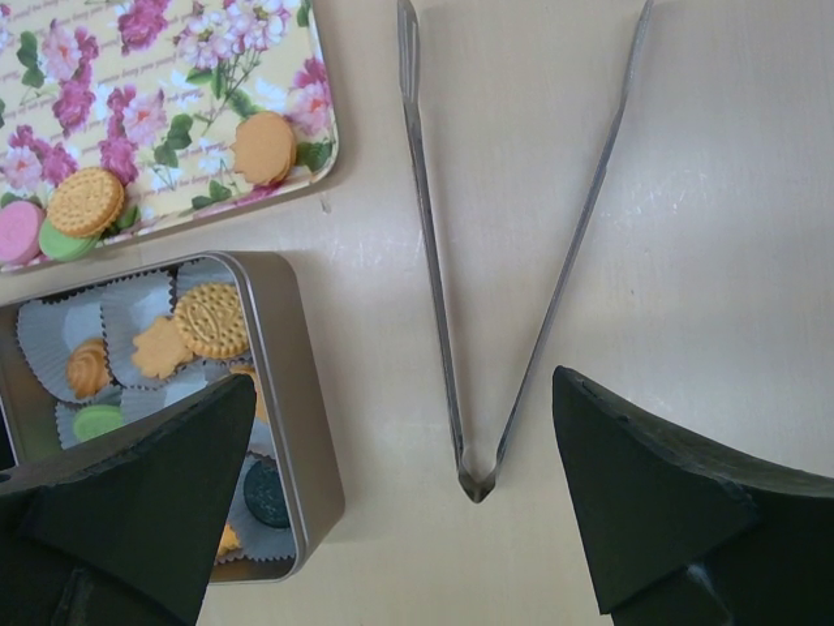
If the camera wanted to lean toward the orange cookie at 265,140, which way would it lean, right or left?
left
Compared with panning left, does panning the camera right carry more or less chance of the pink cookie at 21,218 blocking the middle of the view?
less
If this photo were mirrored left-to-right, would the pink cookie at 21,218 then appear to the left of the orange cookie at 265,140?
no
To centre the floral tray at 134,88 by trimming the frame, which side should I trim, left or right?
right
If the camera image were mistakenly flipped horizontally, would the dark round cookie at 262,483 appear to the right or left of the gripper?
right
